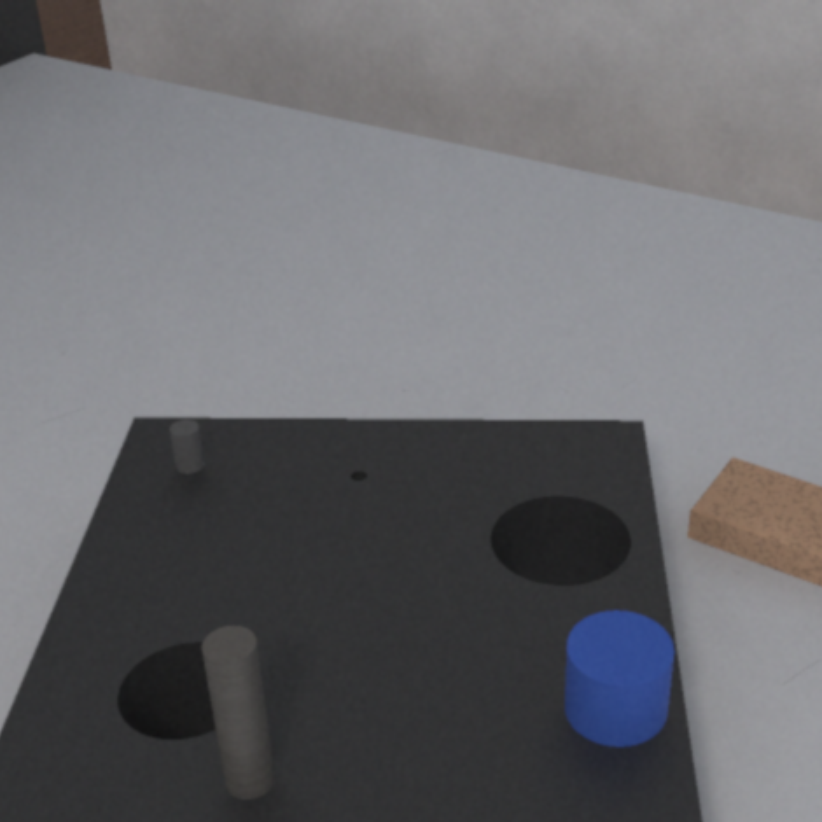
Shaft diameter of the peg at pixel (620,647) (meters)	0.03 metres
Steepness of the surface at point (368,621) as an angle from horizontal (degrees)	0°
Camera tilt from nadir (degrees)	56°
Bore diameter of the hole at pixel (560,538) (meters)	0.05 metres
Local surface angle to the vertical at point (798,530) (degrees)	90°
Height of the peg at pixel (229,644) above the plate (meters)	0.05 metres
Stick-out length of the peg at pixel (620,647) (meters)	0.02 metres
